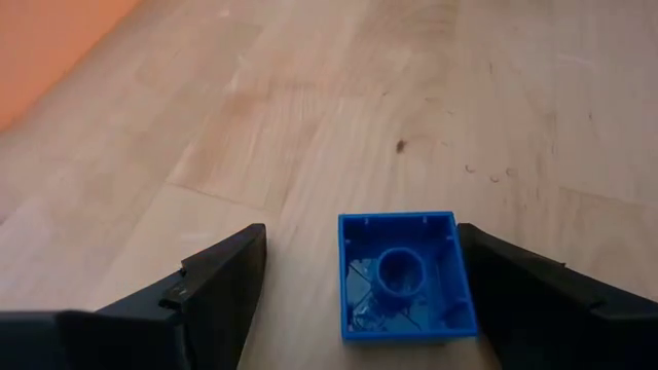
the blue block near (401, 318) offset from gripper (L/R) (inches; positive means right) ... +0.2
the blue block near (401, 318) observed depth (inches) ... 2.9
